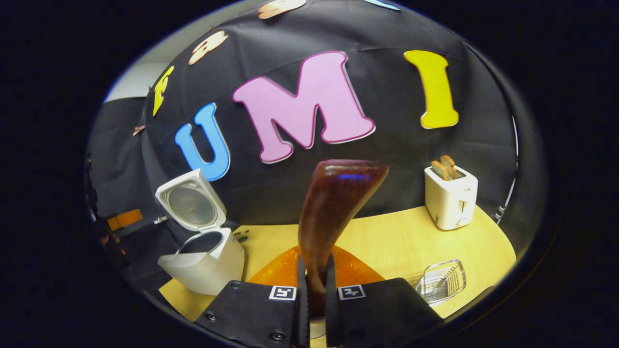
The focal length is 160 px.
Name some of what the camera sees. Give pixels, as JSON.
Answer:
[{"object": "dark reddish-brown wooden spoon", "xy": [333, 207]}]

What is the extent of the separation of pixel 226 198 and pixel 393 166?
66.3 cm

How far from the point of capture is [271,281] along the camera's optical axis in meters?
0.076

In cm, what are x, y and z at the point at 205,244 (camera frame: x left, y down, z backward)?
(34.3, 24.4, -37.7)

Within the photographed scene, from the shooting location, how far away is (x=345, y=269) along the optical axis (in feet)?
0.292

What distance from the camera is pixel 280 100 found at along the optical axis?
1.215 feet

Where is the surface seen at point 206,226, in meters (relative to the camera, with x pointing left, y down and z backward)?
(0.390, 0.203, -0.457)

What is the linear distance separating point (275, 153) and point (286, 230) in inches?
15.59

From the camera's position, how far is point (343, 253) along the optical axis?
115 millimetres

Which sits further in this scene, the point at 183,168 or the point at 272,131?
the point at 183,168

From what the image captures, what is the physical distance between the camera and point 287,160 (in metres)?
0.466

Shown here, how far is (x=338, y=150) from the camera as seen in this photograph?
429mm

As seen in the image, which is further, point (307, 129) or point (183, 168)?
point (183, 168)

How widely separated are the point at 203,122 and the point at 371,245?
28.90 inches

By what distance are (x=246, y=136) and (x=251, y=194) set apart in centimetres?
25.5

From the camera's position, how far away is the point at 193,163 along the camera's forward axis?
528mm

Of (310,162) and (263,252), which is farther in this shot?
(263,252)

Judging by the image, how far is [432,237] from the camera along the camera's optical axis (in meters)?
0.313
